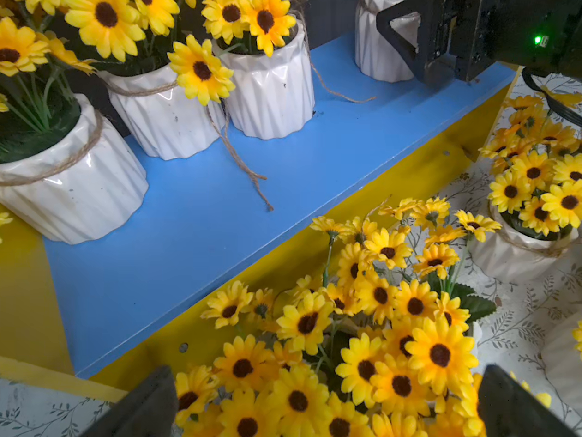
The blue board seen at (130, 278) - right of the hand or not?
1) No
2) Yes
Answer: 1
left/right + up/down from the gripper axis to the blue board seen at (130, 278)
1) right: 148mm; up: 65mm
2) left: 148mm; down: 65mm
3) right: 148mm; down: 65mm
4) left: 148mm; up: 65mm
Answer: 2
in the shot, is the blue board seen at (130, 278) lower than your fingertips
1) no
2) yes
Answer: 1
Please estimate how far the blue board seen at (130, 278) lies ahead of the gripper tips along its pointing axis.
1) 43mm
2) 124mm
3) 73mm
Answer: 2
